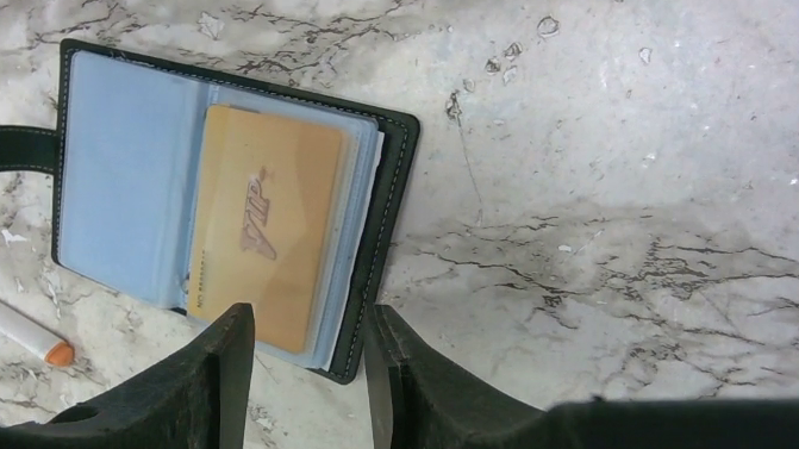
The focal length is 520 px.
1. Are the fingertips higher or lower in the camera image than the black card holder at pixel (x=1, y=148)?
In the camera image, the fingertips appear lower than the black card holder at pixel (x=1, y=148).
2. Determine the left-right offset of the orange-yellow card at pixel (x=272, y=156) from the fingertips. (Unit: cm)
Looks like 1.4 cm left.
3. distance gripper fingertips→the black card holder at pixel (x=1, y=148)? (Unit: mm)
Around 171 mm, I'd say.
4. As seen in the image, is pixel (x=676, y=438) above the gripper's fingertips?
No.
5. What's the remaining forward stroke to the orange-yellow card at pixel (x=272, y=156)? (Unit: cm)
Something like 6.3 cm.
